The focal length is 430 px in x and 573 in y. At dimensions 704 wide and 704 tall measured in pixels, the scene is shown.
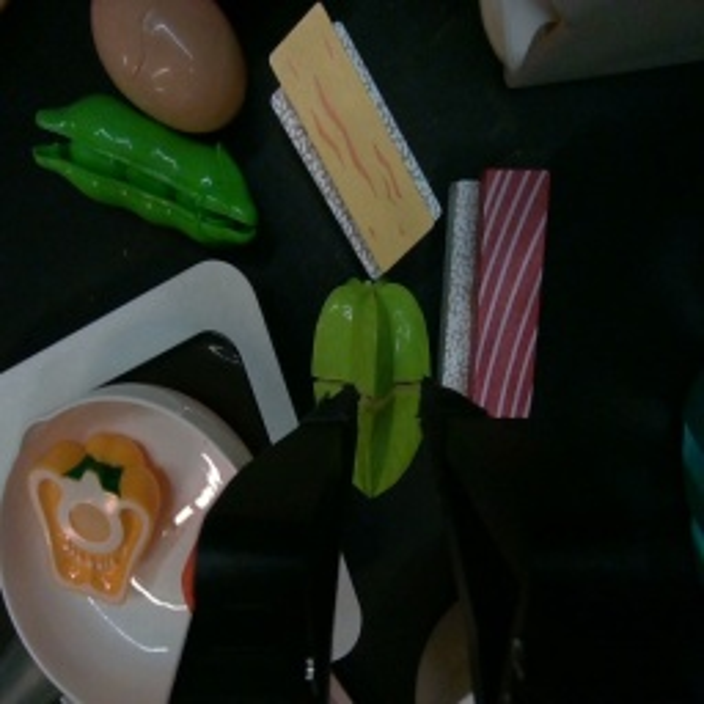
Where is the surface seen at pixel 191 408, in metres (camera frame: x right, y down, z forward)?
(-0.061, 0.016, 0.162)

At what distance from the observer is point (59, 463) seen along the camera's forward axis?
0.161m

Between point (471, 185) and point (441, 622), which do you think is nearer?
point (471, 185)

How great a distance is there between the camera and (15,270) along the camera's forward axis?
20.6 centimetres

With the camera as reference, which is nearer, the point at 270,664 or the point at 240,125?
the point at 270,664

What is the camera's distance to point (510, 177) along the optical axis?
16.9cm

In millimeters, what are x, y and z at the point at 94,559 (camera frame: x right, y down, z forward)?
(-106, 64, 175)

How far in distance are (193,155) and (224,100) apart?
21mm

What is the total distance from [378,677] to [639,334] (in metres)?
0.189

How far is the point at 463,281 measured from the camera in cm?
18.6

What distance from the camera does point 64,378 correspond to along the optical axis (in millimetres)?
183

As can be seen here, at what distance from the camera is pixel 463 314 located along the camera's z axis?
18.8 cm

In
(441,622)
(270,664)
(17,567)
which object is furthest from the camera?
(441,622)

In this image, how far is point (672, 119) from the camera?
18.7cm

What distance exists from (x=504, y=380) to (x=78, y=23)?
0.218 metres

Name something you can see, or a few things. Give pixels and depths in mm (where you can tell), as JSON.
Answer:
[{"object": "black table", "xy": [620, 221], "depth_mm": 194}, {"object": "striped red slab", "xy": [499, 292], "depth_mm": 176}, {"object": "white plate", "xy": [185, 466], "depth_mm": 182}, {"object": "starfruit", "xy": [375, 367]}]

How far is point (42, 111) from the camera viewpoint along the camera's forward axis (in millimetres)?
169

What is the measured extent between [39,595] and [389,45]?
0.745 ft
